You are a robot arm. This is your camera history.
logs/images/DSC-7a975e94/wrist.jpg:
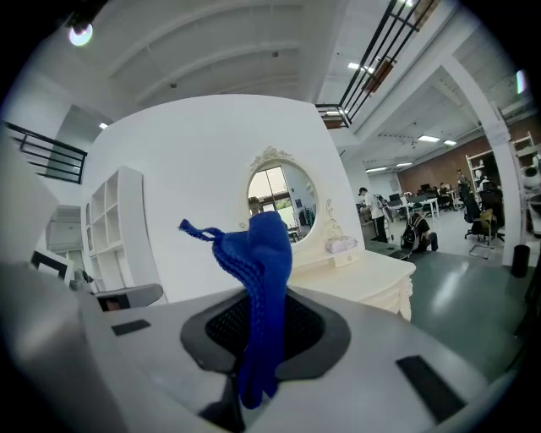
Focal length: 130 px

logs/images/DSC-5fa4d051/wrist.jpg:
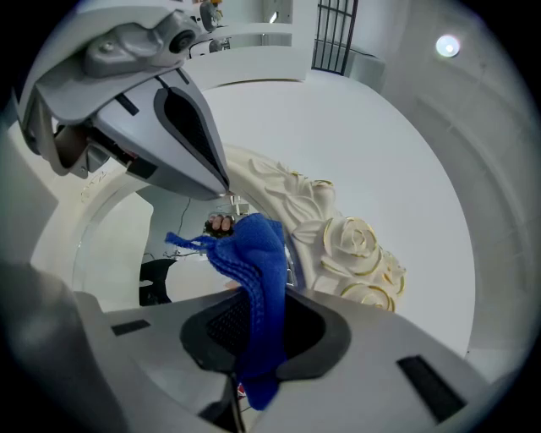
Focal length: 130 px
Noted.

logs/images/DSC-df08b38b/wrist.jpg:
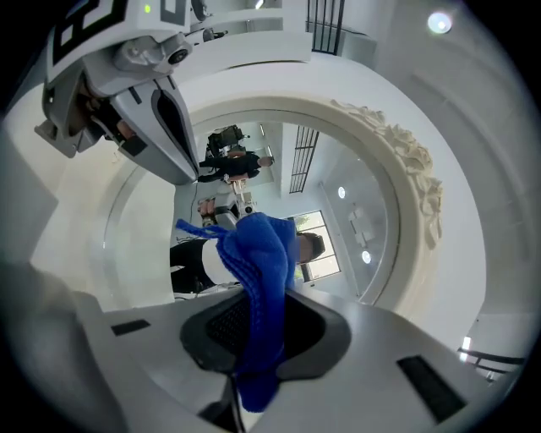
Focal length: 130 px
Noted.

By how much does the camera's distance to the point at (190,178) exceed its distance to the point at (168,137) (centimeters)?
3.6 cm.
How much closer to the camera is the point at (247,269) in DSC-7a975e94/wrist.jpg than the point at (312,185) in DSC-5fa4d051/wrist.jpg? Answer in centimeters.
2.7 cm.
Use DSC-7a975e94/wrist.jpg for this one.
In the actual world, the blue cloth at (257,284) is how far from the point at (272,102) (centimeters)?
128.0 cm.
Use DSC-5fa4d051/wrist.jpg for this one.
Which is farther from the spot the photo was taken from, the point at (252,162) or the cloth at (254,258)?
The point at (252,162).
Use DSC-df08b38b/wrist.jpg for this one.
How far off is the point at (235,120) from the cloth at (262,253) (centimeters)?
31.9 cm.
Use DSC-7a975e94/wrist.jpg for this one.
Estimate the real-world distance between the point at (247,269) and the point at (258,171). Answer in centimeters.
83.2 cm.
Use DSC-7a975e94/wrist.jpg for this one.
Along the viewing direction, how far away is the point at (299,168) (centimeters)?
80.3 cm.
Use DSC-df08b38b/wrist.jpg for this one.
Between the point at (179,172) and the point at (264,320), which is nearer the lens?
The point at (264,320).
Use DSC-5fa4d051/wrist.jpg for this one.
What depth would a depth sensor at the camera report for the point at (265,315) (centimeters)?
7.4 cm.
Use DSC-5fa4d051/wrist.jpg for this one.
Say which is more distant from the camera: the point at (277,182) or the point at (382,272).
The point at (277,182).
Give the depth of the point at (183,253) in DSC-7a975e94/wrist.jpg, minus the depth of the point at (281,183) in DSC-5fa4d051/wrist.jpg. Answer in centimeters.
66.6 cm.
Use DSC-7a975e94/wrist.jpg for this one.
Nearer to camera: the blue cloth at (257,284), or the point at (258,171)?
The blue cloth at (257,284).
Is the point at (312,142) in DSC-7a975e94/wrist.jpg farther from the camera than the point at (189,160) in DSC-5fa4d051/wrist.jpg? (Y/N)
Y.
